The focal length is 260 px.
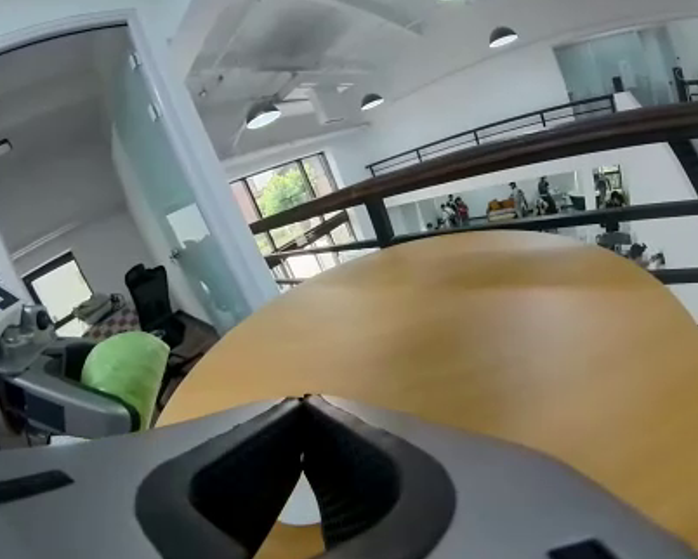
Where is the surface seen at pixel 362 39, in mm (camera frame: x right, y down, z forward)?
(285, -3247, 2780)

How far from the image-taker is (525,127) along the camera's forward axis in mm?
2969

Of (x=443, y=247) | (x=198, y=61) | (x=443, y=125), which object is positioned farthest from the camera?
(x=443, y=125)

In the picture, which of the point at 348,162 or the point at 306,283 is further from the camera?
the point at 348,162

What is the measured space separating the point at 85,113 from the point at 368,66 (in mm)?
4002

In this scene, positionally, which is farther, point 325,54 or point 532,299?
point 325,54

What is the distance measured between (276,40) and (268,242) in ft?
9.37

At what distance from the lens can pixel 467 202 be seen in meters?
4.57

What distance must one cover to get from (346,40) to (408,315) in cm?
392.6

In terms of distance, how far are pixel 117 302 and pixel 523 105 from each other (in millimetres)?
5275

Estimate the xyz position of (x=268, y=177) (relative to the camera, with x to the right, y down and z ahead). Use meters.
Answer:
(-1.273, -1.637, 3.878)

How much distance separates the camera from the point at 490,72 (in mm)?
2802

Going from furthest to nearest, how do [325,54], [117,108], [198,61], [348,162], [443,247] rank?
1. [348,162]
2. [325,54]
3. [198,61]
4. [117,108]
5. [443,247]

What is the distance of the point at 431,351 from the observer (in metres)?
0.41

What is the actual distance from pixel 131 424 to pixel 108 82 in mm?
2329

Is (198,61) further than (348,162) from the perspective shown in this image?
No

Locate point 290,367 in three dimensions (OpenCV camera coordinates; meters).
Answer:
(-0.112, 0.175, 0.497)

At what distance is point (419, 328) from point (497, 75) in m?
4.12

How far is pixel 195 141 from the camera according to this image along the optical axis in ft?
3.27

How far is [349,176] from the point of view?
4503 mm

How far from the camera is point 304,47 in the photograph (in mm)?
2588

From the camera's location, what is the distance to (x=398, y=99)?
3.71 meters

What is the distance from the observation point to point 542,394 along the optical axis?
26.9cm
